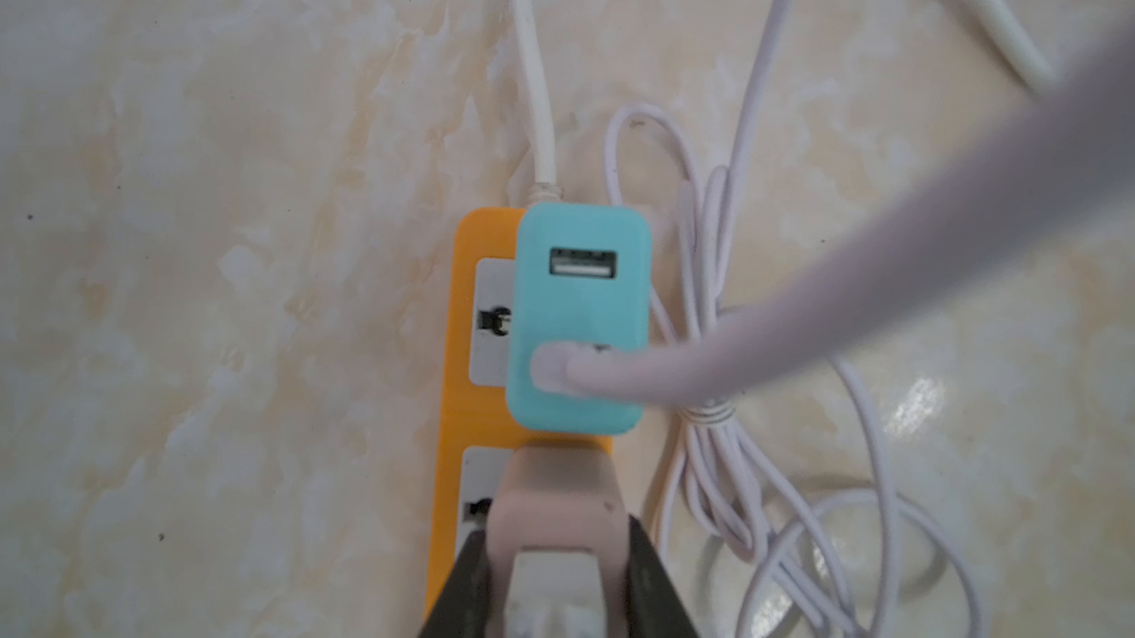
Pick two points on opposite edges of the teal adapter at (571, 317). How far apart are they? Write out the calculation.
True span ≈ 2.5 cm
Opposite edges: (512, 314), (647, 323)
Apparent span = √((647 - 512)² + (323 - 314)²) = 135 px
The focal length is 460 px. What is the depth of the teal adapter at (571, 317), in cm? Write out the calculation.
Distance from the camera = focal length · true span / apparent span = 460 · 2.5 / 135 = 8.5 cm
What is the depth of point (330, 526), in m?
0.156
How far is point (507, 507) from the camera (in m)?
0.082
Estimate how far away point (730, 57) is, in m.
0.165
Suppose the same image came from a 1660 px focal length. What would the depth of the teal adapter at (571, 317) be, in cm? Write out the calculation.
Distance from the camera = focal length · true span / apparent span = 1660 · 2.5 / 135 = 30.7 cm
